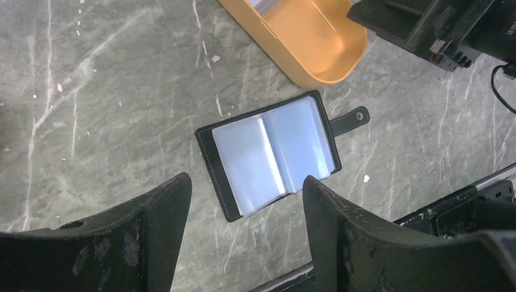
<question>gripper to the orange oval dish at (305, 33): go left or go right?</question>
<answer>Right.</answer>
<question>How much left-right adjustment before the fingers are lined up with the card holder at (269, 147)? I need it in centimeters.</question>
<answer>Right 1.9 centimeters.</answer>
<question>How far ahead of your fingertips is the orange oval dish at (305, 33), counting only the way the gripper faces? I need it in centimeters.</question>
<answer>About 22.5 centimeters.</answer>
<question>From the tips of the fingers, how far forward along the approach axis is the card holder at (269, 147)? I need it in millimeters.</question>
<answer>About 102 millimeters.</answer>
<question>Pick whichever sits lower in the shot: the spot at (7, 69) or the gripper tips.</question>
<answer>The gripper tips.</answer>
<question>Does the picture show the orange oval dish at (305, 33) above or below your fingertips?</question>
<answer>Above.</answer>
